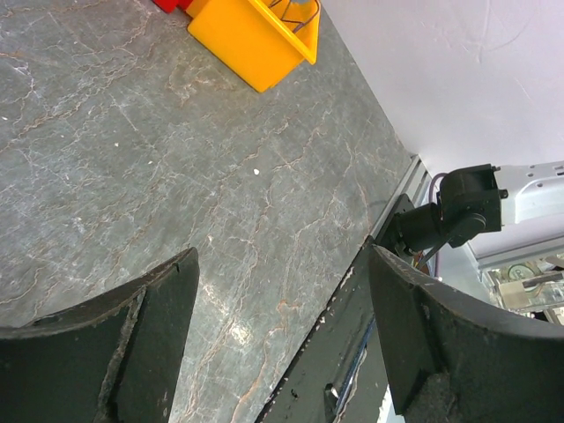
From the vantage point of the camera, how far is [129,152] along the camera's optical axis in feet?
0.822

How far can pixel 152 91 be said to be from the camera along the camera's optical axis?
286 millimetres

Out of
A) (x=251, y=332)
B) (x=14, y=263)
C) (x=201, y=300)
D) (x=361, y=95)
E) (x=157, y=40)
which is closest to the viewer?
(x=14, y=263)

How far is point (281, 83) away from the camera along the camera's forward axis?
0.448 metres

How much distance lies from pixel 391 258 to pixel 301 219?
24.5 cm

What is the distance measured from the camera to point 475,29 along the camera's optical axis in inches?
24.54

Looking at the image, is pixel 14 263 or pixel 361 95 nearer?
pixel 14 263

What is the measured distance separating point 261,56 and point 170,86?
108mm

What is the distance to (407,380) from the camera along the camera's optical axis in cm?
10.1

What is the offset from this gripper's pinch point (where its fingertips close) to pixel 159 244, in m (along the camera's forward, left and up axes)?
(0.092, 0.087, -0.003)

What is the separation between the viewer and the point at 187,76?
1.062 ft

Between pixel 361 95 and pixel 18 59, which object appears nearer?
pixel 18 59

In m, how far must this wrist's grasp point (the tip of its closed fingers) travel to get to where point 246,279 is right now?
0.146

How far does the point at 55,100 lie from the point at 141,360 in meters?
0.209

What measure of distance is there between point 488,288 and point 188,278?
0.833 meters

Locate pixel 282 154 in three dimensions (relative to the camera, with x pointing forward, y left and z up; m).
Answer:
(0.391, 0.006, 0.065)

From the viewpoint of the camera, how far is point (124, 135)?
0.253m

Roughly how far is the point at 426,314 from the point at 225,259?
0.686ft

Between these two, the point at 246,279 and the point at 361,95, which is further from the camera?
the point at 361,95

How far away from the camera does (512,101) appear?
2.142ft

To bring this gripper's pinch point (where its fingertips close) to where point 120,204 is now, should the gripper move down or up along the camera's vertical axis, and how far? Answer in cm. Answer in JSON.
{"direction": "up", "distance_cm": 2.5}

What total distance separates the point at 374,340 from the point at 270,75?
0.313 metres

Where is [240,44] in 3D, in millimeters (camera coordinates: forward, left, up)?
(351, 48, 171)

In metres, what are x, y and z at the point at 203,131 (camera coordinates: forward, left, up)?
(0.312, 0.076, 0.073)

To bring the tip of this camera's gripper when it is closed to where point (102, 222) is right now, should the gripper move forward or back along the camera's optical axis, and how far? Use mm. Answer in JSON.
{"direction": "forward", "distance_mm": 69}

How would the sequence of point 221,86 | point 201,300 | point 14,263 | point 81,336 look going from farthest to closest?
point 221,86
point 201,300
point 14,263
point 81,336

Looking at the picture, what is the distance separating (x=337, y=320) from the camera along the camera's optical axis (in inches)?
13.86
